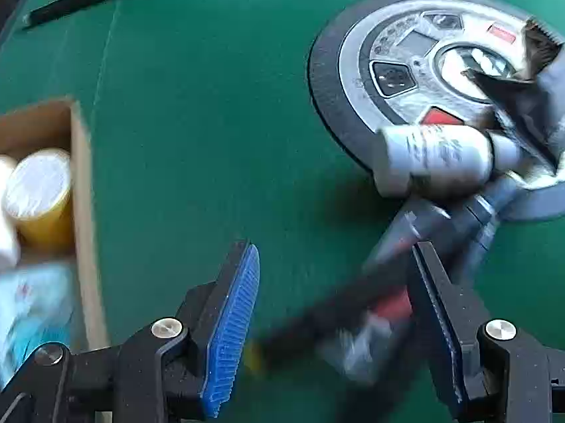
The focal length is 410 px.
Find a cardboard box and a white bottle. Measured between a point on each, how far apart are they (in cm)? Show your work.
Cardboard box: pixel (49, 119), depth ≈ 19.6 cm
White bottle: pixel (436, 161), depth ≈ 18.4 cm
Offset across the image ≈ 21.1 cm
Depth offset = 19.6 - 18.4 = 1.2 cm
Distance = √(offset across the image² + depth offset²) = √(21.1² + 1.2²) = 21.1 cm
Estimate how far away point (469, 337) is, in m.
0.076
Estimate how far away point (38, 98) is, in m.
0.248
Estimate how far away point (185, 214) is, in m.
0.197
